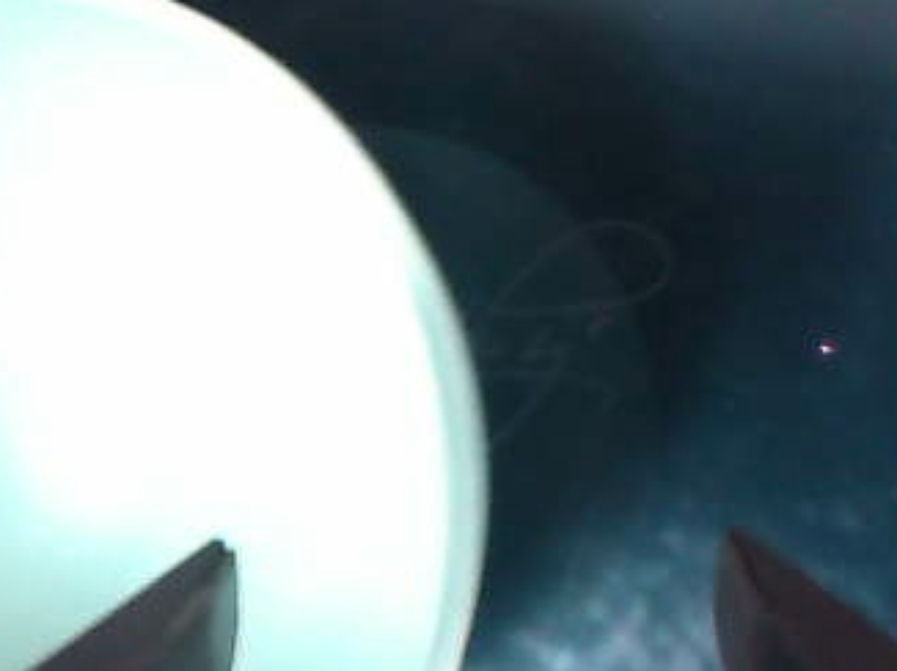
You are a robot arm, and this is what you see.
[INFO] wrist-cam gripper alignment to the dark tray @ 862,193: Right by 5 cm, up by 2 cm
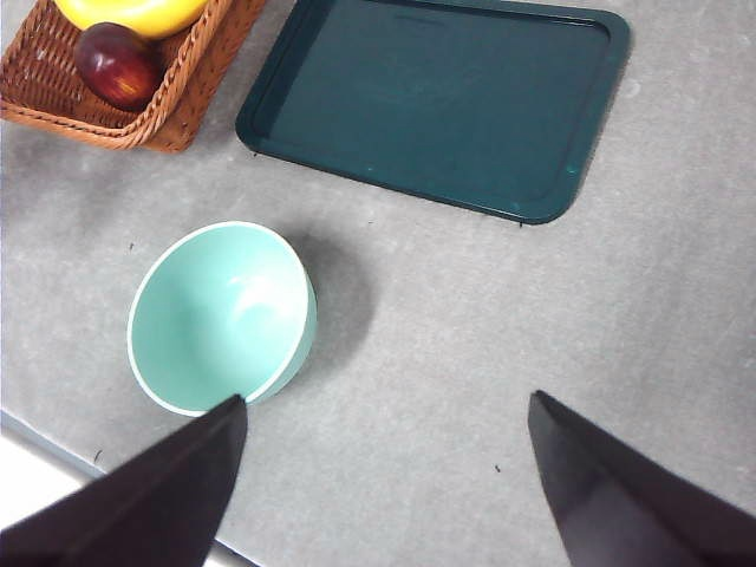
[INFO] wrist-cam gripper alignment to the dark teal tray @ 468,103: Right by 6 cm, up by 5 cm
